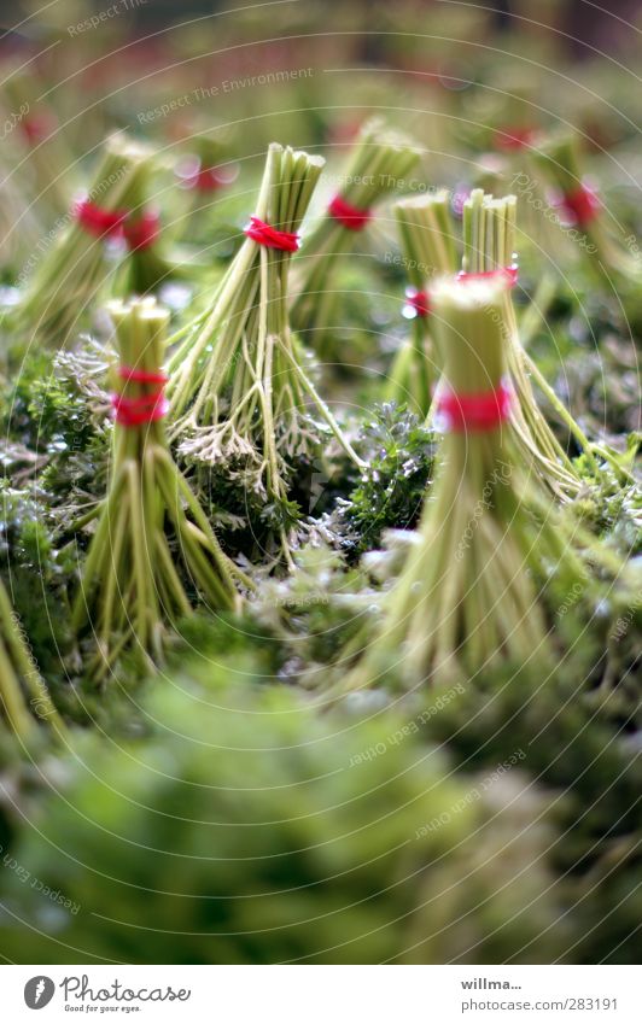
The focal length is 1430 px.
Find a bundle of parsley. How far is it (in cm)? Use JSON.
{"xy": [255, 350], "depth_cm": 44.5}
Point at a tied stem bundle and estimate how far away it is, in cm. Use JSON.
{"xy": [472, 518], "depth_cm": 38.1}
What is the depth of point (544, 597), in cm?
39.8
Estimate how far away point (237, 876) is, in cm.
32.8
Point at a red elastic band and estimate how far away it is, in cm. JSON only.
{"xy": [474, 409], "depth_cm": 37.7}
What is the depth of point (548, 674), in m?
0.383
